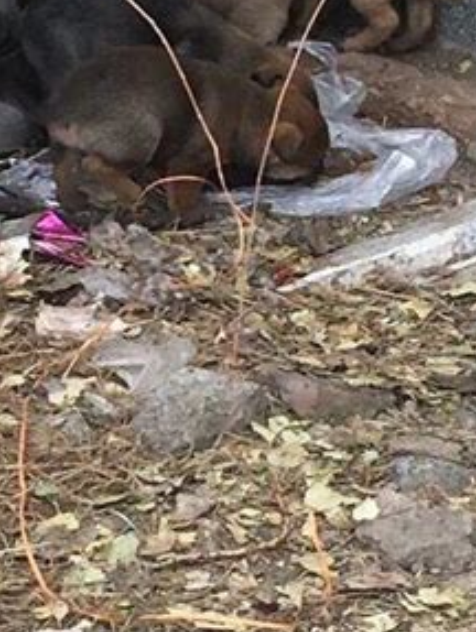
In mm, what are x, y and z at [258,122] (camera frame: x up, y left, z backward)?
(409, -44, -5183)

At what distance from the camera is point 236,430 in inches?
164

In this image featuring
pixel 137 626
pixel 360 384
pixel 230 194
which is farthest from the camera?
pixel 230 194

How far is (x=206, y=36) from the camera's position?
5.43 meters

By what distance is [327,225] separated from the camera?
505cm

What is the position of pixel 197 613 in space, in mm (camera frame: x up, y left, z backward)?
(-447, 61, -3720)

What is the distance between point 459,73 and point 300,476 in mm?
1747

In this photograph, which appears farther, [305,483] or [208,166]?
[208,166]

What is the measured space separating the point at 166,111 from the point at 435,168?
0.58m

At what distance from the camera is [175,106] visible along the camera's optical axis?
5.11 m

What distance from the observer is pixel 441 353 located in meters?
4.49

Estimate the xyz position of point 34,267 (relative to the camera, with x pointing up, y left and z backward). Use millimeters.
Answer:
(95, 398, -4804)

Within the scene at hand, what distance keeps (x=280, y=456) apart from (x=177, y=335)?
49 cm

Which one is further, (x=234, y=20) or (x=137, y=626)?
(x=234, y=20)

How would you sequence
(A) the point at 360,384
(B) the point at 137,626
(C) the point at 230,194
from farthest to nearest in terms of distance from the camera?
1. (C) the point at 230,194
2. (A) the point at 360,384
3. (B) the point at 137,626

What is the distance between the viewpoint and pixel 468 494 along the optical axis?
13.2 ft

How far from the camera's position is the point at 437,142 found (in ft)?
17.2

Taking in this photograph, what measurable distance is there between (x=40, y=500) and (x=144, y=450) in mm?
218

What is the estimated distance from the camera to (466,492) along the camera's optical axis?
4.02 meters

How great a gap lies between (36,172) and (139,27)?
0.41m

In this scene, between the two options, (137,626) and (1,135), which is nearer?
(137,626)

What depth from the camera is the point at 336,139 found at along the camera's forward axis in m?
5.34

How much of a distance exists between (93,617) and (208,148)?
1691mm
